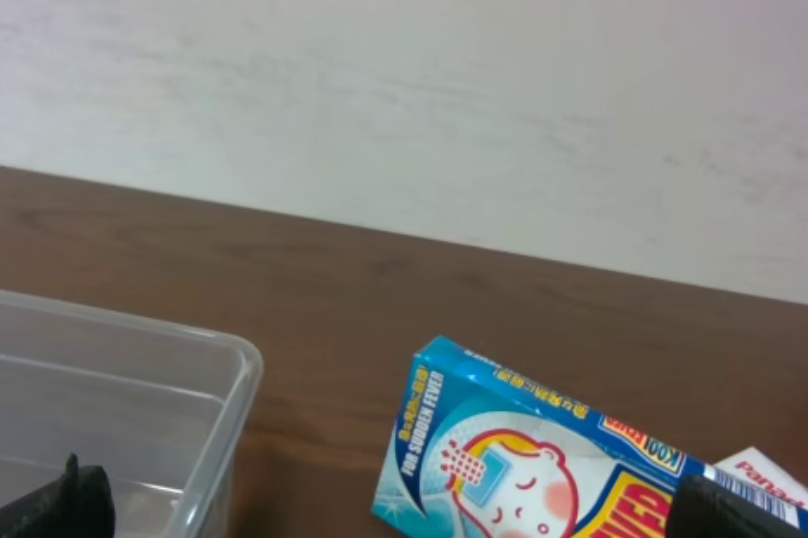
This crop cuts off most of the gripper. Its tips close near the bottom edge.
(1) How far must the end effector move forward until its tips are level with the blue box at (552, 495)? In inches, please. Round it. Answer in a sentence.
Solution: Measured along the approach axis, the fingertips are short of the blue box at (552, 495) by 4 inches.
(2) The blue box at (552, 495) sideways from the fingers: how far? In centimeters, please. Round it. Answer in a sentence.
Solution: The left-right offset of the blue box at (552, 495) with respect to the end effector is 7 centimeters right.
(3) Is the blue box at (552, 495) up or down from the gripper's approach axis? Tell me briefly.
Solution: Move down.
